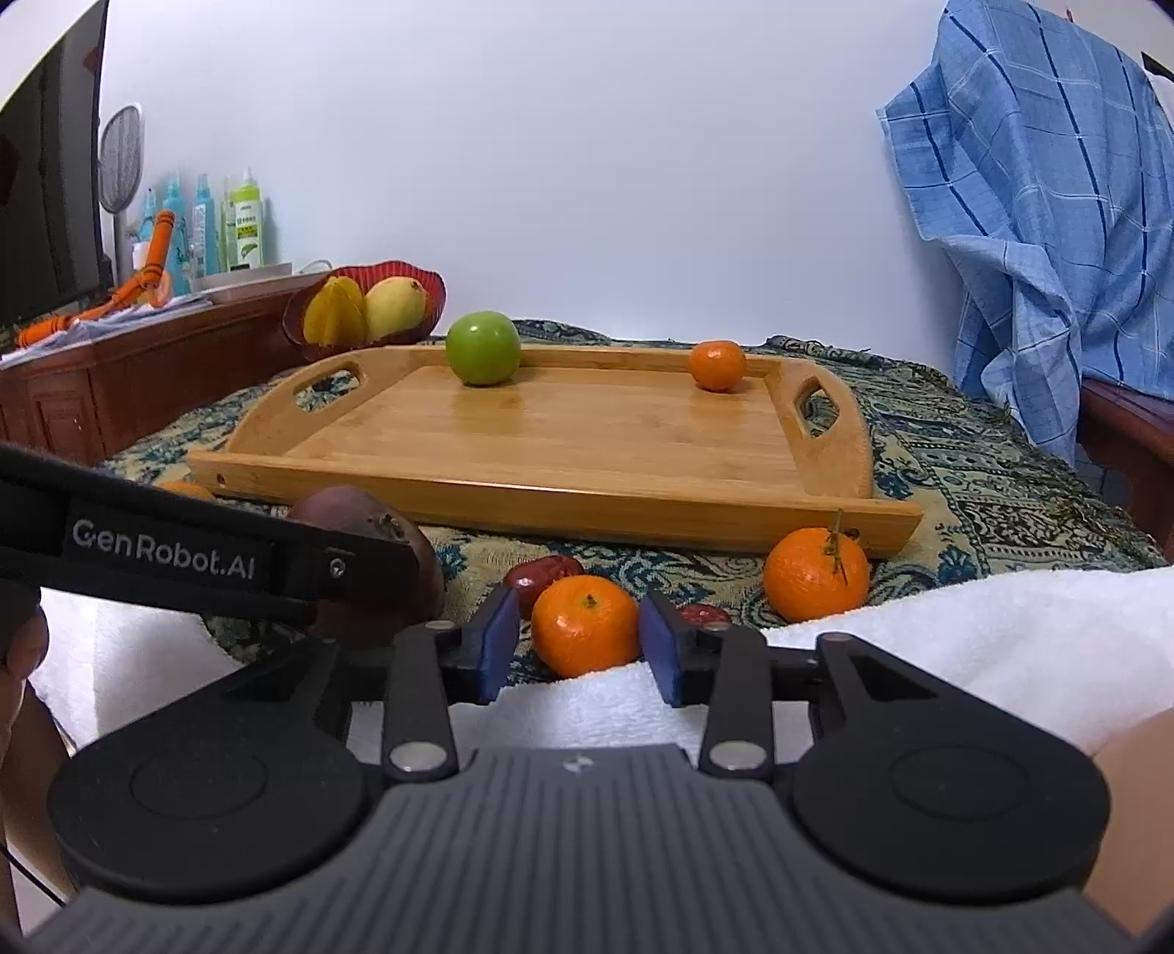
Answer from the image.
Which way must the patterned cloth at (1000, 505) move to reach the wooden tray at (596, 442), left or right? Left.
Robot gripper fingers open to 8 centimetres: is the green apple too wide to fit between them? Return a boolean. False
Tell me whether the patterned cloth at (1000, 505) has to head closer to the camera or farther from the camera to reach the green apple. Farther.
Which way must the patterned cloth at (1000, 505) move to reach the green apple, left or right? Left.
